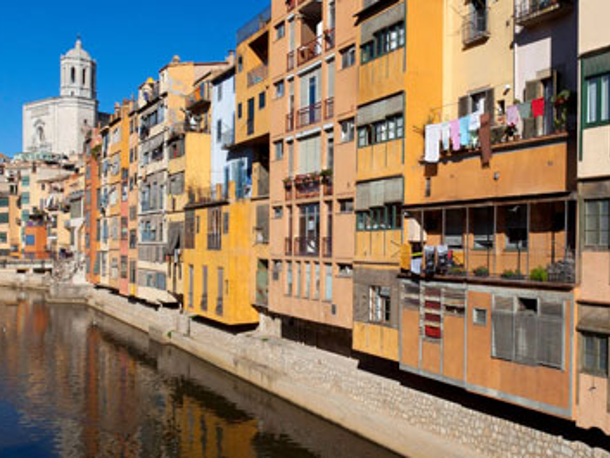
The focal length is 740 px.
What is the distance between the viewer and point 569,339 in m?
17.5

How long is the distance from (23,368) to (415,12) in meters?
30.0

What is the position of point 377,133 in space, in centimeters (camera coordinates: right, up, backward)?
(241, 320, -2509)

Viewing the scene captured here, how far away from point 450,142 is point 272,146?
13.0m

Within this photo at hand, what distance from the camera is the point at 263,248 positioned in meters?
34.7

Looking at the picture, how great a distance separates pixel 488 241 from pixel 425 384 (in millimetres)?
5190

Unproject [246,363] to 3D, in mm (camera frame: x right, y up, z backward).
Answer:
(-2813, -6401, -34918)

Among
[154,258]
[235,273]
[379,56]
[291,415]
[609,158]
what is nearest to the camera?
[609,158]

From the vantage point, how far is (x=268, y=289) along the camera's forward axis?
33.4 metres

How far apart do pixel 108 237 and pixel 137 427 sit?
1456 inches

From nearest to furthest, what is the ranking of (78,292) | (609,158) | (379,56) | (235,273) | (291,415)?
1. (609,158)
2. (379,56)
3. (291,415)
4. (235,273)
5. (78,292)

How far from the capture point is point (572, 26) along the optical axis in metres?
19.6

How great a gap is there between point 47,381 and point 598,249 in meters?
29.6

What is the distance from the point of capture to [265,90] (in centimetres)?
3496

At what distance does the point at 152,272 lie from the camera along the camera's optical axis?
4923cm

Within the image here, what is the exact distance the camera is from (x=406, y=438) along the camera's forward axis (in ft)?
76.4

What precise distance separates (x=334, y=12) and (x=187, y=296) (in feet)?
64.6

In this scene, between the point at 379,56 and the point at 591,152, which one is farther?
the point at 379,56

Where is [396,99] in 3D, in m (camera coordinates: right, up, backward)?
(2.87, 4.11, -23.72)

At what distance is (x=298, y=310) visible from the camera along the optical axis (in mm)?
30607

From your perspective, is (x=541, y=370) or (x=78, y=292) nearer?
(x=541, y=370)

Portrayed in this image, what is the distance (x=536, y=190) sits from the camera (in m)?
18.6
